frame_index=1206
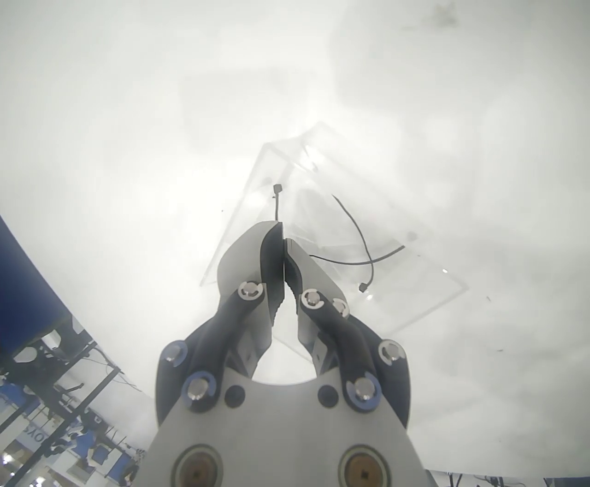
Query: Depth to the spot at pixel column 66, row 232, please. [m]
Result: 0.237 metres
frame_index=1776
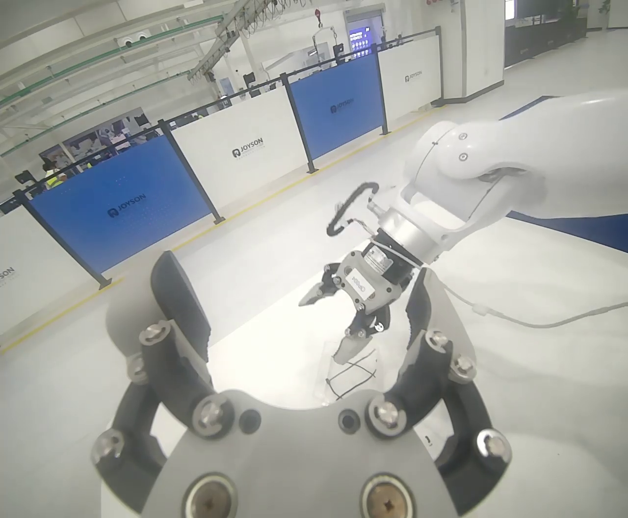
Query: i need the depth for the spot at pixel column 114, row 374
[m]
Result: 1.489 metres
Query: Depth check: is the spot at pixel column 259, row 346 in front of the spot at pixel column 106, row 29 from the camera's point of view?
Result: Yes
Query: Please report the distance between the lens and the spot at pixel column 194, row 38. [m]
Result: 3.725 metres
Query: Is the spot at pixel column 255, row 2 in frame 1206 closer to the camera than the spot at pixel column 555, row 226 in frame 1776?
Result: Yes
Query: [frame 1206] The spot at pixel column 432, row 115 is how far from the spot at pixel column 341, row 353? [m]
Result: 0.107 metres
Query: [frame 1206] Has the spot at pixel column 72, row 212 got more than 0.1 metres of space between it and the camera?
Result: Yes
